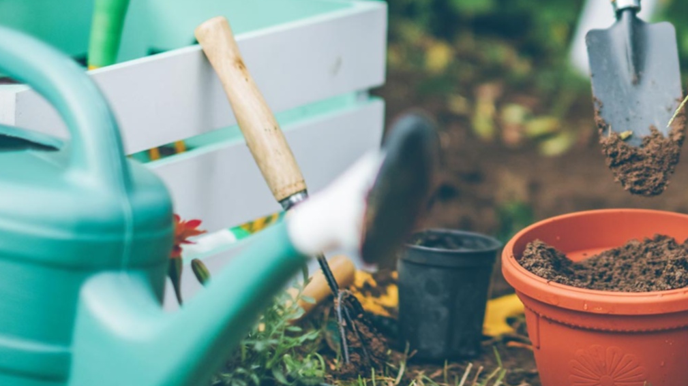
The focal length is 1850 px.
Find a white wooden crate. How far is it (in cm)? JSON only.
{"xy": [140, 100], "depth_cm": 146.6}
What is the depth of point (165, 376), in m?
1.11
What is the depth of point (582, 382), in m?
1.40
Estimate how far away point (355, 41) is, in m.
1.68
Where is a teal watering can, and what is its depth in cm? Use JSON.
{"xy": [47, 273], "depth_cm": 112.0}
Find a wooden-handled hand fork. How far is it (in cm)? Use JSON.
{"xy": [263, 136], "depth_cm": 146.7}
